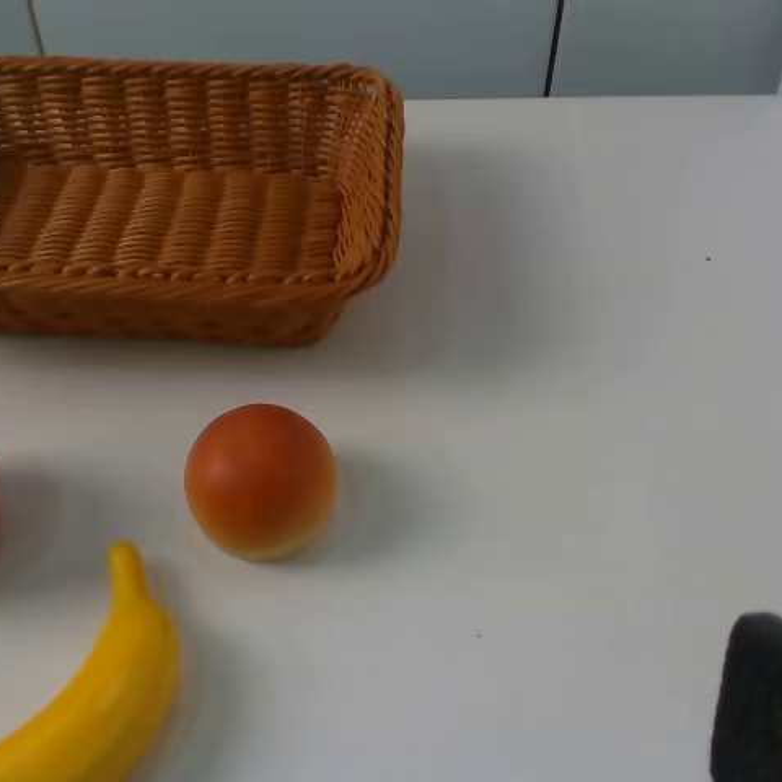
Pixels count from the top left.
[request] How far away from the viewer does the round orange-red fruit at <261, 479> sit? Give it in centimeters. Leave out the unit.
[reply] 40.2
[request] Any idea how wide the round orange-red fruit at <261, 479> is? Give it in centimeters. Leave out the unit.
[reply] 6.5
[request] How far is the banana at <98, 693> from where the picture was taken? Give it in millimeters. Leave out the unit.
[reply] 356
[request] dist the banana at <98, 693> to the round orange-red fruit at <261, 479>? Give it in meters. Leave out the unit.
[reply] 0.102
